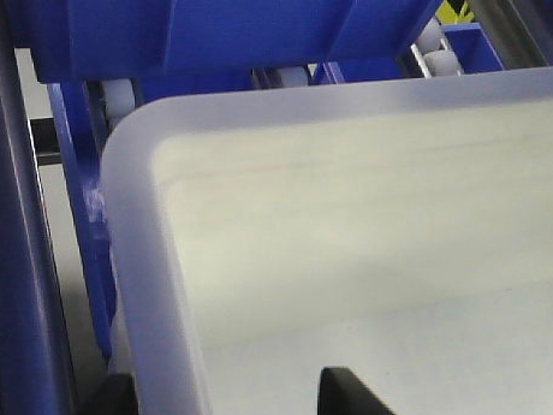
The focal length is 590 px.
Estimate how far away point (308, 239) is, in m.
0.264
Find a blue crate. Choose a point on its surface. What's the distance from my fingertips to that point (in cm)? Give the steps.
Where the fingertips would meet: at (230, 412), depth ≈ 12.0 cm
Blue crate: at (78, 39), depth ≈ 41.1 cm
Forward = object depth - fingertip depth = 41.1 - 12.0 = 29.1 cm
Right of the fingertips ≈ -10.4 cm
Down from the fingertips ≈ -18.5 cm
Straight-line distance = √(forward² + right² + down²) = √(29.1² + (-10.4)² + (-18.5)²) = 36.0 cm
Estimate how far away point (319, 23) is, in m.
0.431
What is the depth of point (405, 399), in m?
0.381
